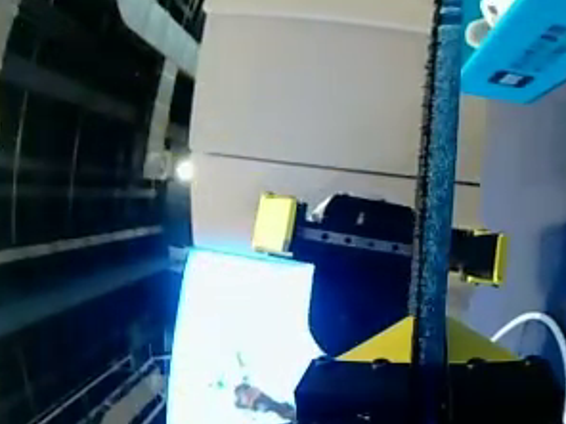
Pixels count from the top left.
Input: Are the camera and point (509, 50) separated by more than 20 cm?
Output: yes
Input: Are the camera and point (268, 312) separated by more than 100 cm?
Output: yes
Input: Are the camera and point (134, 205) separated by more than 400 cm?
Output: yes
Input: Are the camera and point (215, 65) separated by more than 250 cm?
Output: no
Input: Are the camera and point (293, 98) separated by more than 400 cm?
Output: no
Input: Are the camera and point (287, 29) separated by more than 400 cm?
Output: no
